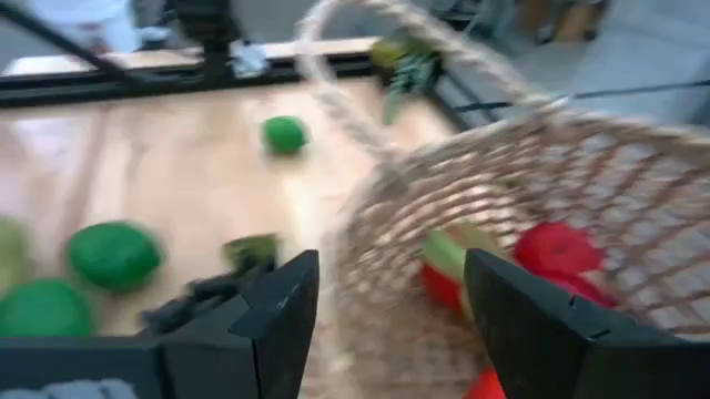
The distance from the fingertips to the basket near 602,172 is 24 centimetres.
